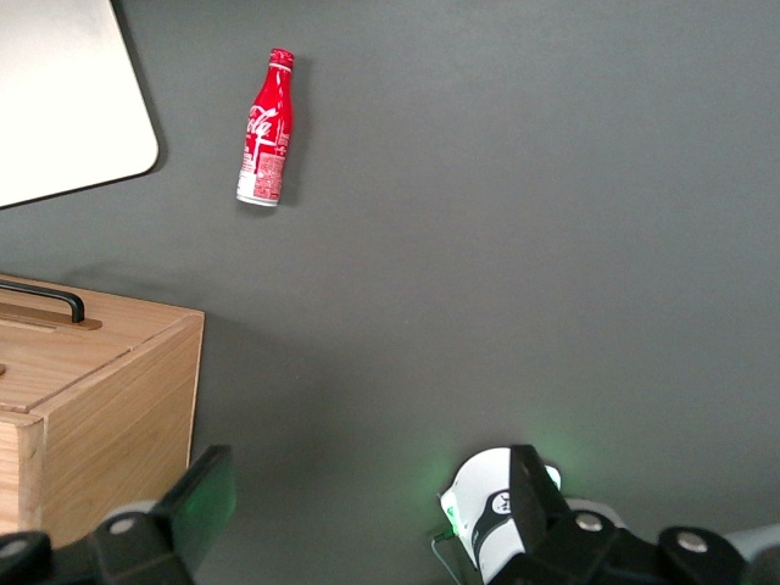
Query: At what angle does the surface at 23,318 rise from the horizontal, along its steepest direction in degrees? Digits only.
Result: 90
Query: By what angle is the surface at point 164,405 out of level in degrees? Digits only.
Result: 88
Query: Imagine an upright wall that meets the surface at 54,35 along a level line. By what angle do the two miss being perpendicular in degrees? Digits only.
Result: 1
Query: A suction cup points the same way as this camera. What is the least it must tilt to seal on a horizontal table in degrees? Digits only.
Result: 12
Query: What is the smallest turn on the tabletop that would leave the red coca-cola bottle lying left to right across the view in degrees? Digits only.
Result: 77
